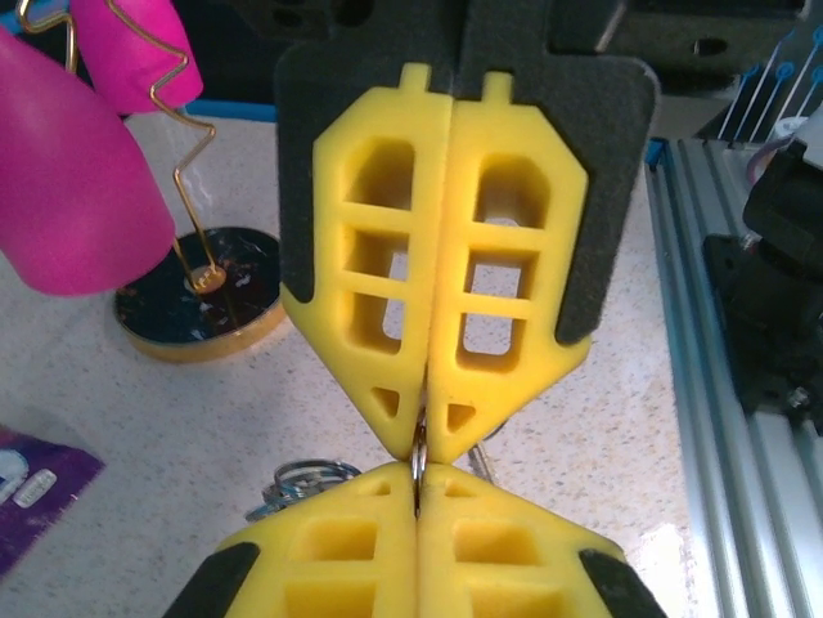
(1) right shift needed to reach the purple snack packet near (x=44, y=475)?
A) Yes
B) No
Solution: B) No
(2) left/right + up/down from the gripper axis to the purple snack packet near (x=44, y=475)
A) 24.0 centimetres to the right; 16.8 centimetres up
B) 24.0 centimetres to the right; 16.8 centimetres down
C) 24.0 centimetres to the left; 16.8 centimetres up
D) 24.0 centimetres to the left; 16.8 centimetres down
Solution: D) 24.0 centimetres to the left; 16.8 centimetres down
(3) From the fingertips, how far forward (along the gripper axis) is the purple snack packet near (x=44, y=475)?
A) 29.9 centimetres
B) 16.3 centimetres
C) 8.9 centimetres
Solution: B) 16.3 centimetres
